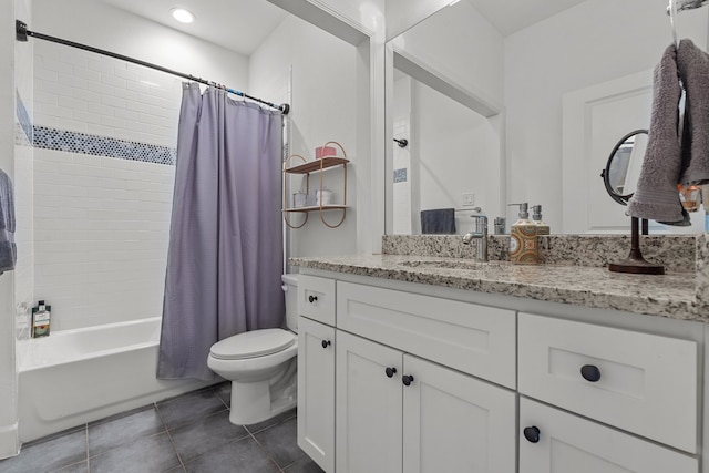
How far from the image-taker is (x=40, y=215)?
2078mm

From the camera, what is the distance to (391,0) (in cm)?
168

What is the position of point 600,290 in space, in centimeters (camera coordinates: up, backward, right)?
(-10, -57, 44)

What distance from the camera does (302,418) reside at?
4.27 feet

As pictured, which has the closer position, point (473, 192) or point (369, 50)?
point (473, 192)

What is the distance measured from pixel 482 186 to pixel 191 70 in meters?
2.60

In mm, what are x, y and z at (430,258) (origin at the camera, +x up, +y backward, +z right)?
(-97, -1411, 333)

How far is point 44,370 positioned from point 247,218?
128cm

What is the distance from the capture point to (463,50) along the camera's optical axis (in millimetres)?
1421

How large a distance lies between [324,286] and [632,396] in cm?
88

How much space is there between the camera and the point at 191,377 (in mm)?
1980

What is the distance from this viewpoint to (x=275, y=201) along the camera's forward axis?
238 centimetres

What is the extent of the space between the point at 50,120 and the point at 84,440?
77.5 inches

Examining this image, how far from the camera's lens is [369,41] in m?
1.67

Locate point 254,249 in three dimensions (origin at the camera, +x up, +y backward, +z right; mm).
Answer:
(-93, -2242, -699)

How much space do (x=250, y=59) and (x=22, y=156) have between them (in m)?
1.92

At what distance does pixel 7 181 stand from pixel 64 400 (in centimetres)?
114

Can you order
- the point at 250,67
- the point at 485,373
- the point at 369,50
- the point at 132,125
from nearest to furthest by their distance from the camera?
the point at 485,373
the point at 369,50
the point at 132,125
the point at 250,67

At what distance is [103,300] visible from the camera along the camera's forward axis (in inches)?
90.4

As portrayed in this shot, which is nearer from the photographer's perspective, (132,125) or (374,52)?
(374,52)

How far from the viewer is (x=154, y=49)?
98.8 inches

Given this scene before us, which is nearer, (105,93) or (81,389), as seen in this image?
(81,389)

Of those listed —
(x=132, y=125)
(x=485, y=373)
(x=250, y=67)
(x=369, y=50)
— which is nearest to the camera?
(x=485, y=373)
